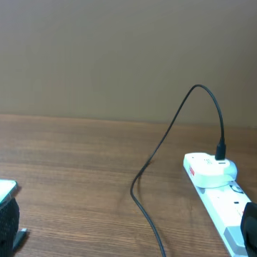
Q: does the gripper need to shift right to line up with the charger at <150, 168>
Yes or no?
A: yes
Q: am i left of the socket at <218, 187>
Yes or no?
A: yes
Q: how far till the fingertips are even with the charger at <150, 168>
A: approx. 11.9 inches
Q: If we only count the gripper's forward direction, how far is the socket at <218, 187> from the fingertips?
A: approx. 8.4 inches
